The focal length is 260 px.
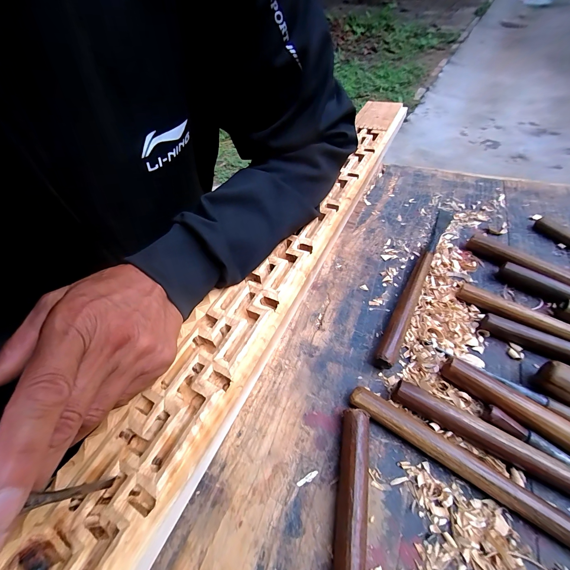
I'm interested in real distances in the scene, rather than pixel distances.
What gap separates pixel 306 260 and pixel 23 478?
0.244 metres

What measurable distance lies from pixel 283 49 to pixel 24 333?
285mm

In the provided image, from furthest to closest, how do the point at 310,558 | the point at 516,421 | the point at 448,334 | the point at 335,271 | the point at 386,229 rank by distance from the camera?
the point at 386,229 > the point at 335,271 > the point at 448,334 > the point at 516,421 > the point at 310,558

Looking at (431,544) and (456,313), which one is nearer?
(431,544)

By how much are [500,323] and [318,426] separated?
18.9 cm

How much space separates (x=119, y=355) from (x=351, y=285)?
224 millimetres

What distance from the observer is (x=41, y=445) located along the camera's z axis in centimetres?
11.8

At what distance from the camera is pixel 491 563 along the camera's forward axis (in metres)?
0.153

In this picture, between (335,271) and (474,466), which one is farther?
(335,271)

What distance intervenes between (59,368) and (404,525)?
0.743 ft

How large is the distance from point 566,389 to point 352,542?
188 mm

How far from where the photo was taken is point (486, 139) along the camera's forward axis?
1603 mm

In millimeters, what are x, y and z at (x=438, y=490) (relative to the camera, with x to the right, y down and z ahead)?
(104, 139, 175)

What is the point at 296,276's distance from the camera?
27.1 centimetres

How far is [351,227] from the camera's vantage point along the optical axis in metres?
0.353

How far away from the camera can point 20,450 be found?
0.112 m

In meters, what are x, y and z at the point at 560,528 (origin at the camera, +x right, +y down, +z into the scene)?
(0.161, 0.142, 0.151)

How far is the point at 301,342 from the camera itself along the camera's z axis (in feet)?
0.824

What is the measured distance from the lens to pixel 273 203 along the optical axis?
260mm

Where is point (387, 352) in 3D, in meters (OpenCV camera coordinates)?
(0.087, 0.057, 0.221)

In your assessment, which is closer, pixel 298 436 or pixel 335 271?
pixel 298 436

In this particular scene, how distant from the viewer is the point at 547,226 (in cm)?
32.9

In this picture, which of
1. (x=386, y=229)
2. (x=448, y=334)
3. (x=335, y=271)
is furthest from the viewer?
(x=386, y=229)
